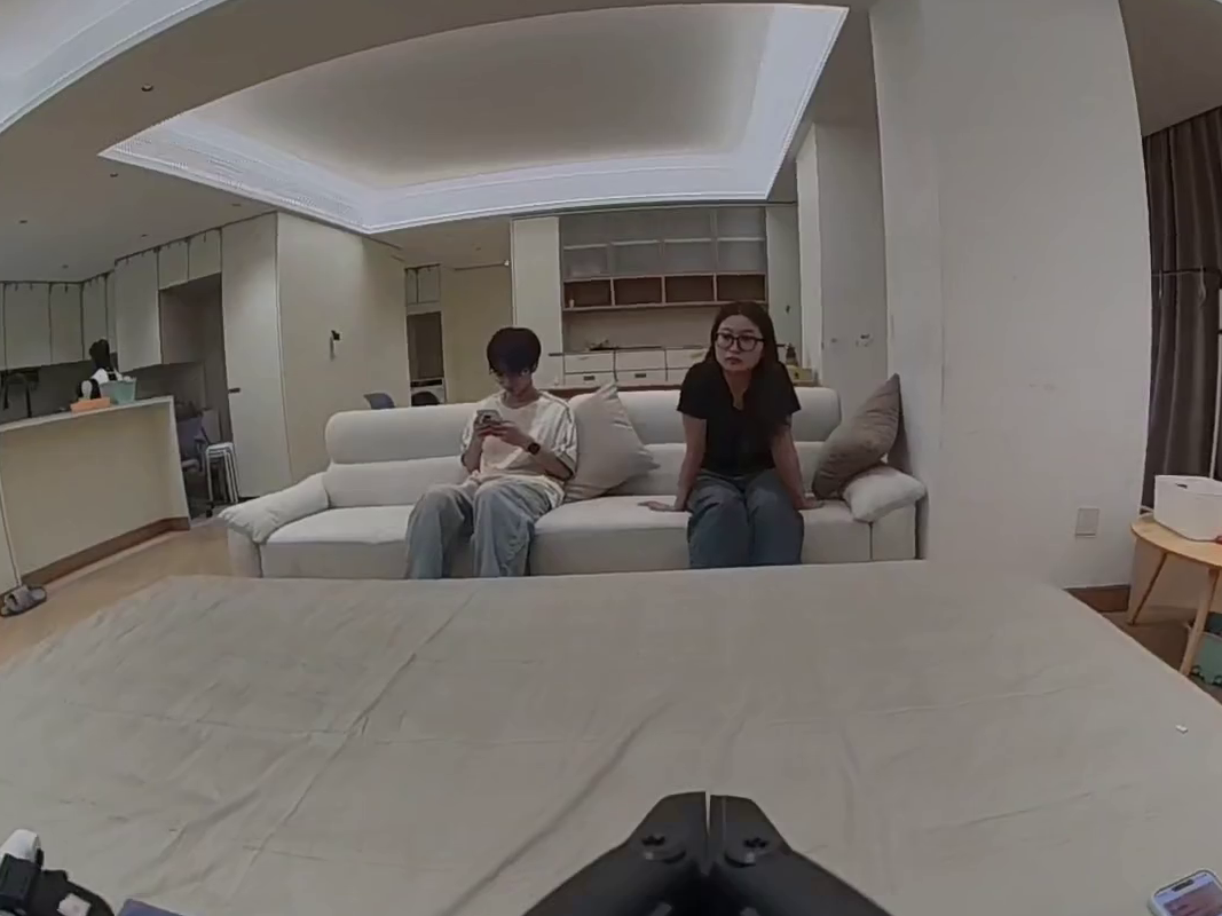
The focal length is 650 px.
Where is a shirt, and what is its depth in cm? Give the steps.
Location: (735, 447)
Endpoints: (680, 413), (782, 426)
Size in the image = sqrt((782 - 680)^2 + (426 - 413)^2) = 103 px
Actual size: about 34.3 cm
Depth = focal length * actual size / size in the image = 650 * 34.3 / 103 = 216.5 cm
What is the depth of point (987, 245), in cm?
175.7
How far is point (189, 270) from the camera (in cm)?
415.5
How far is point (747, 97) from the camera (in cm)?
369.1
